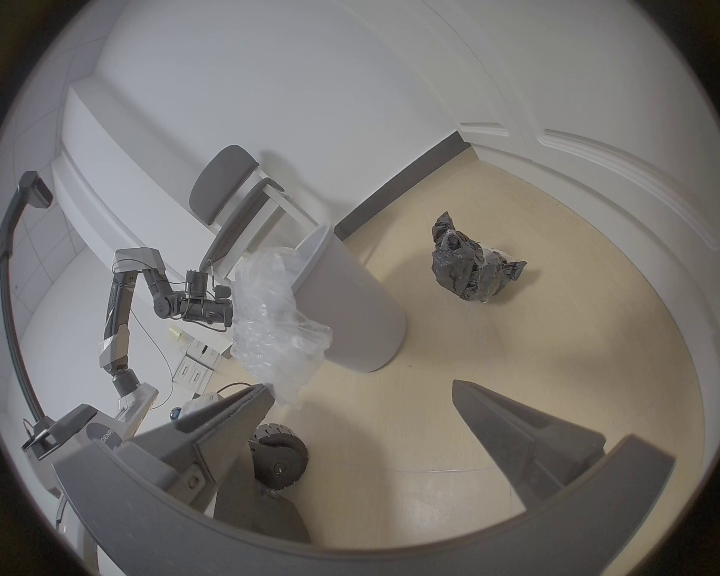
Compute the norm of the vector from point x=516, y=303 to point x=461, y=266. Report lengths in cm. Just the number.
13.8
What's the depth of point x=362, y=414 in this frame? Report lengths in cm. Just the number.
31.9
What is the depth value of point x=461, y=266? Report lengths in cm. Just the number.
20.4
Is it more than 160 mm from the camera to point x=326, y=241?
yes
